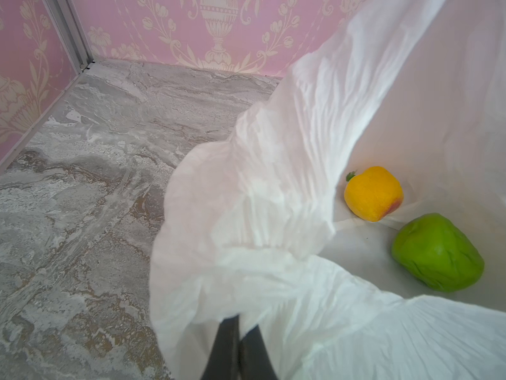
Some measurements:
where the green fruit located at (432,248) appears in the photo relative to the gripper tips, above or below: above
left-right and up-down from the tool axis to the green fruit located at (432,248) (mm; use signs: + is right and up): +173, -43
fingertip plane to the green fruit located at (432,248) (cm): 8.2
